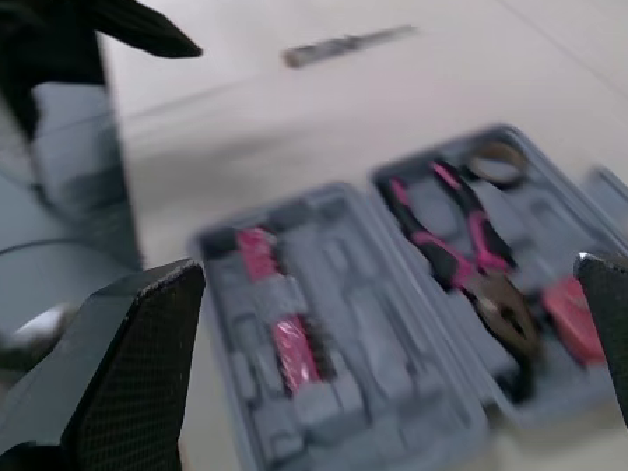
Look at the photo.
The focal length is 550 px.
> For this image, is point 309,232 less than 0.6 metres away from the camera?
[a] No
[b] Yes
[b]
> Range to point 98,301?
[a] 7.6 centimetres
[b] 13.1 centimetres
[a]
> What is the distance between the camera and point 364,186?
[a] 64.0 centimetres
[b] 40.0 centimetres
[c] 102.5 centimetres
[b]
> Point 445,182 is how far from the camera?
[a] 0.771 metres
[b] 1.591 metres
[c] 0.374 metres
[c]
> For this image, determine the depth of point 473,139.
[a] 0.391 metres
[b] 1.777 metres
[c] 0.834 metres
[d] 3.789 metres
[a]
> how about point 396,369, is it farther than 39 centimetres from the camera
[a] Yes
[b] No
[b]
